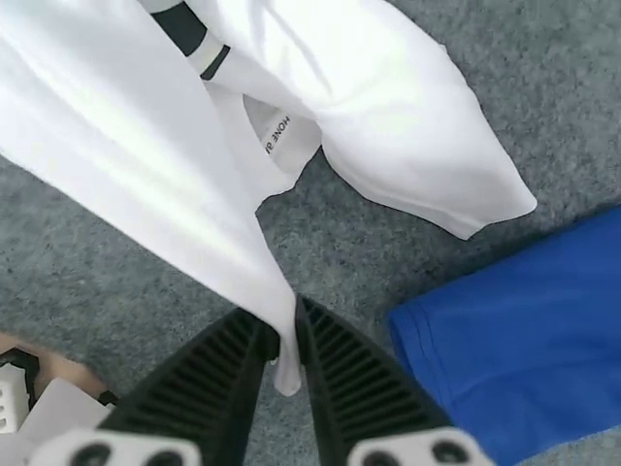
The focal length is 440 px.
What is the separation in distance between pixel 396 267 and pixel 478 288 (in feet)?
0.15

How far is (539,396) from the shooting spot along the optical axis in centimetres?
27.2

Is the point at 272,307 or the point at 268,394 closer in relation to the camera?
the point at 272,307

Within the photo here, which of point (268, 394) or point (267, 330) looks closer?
point (267, 330)

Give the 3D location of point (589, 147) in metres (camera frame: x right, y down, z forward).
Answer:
(0.172, -0.050, 0.268)

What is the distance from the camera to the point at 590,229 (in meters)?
0.26

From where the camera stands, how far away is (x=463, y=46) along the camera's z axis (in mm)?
238

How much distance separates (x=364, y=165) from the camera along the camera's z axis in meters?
0.20

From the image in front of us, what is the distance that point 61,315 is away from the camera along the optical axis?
22.8cm

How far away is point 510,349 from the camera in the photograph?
26.1 centimetres

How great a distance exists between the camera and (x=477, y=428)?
267 mm

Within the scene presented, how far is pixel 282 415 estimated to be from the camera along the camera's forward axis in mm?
266

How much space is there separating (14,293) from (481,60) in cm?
27.3

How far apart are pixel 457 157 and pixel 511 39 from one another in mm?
88

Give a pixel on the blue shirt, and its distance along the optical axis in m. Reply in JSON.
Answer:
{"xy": [524, 329], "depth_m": 0.260}

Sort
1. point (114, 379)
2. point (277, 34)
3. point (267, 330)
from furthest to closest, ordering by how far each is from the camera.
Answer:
point (114, 379) → point (277, 34) → point (267, 330)

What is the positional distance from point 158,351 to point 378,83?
0.18 m

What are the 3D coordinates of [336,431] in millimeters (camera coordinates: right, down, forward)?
(6, 38, 83)
